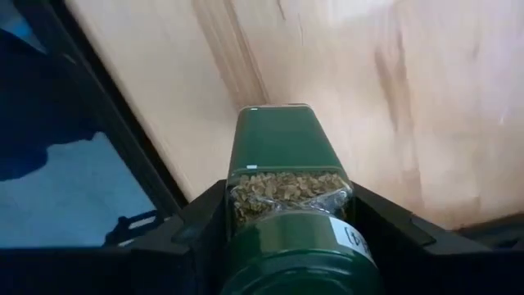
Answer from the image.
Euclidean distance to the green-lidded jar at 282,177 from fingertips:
0.9 inches
